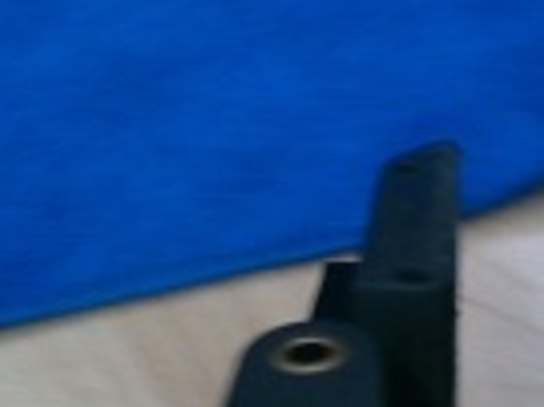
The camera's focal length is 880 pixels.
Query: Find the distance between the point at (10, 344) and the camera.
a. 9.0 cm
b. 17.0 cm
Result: b.
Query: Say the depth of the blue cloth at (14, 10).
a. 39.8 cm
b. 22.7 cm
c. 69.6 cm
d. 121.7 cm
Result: b.
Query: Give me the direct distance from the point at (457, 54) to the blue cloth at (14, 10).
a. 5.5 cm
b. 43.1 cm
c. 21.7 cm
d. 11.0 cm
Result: d.
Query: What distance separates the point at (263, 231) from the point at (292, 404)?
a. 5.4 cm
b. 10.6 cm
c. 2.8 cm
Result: b.
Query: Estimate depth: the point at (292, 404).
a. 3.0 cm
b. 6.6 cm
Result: b.
